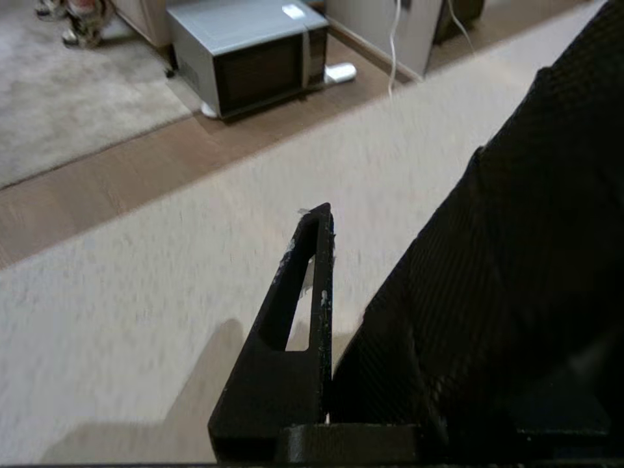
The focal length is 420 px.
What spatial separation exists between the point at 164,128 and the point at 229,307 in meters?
1.52

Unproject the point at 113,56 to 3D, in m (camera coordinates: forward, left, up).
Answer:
(1.894, 0.857, 0.770)

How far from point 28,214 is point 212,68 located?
2.421 feet

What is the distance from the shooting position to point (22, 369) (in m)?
0.21

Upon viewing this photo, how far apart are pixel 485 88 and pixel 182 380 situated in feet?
1.08

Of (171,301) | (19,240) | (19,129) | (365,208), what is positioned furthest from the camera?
(19,129)

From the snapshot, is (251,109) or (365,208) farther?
(251,109)

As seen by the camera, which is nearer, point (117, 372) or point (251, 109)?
point (117, 372)

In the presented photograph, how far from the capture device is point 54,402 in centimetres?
20.1

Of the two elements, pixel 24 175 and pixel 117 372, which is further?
pixel 24 175

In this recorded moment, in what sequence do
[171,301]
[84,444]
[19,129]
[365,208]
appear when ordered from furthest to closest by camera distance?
[19,129]
[365,208]
[171,301]
[84,444]

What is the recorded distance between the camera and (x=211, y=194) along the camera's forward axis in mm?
285

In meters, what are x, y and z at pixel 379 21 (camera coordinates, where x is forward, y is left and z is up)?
(1.746, -0.285, 0.891)

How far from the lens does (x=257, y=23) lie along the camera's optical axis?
60.35 inches

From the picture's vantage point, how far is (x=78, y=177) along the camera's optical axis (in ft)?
4.74

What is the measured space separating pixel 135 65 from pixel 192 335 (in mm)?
1935

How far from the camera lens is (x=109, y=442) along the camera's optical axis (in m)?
0.19

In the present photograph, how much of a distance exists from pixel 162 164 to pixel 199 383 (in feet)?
4.59

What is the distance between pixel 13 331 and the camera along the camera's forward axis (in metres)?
0.22

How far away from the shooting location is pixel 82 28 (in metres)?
1.85

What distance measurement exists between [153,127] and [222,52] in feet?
1.32

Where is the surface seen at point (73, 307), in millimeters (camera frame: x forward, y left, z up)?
(231, 126, -39)

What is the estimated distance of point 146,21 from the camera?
5.286 feet
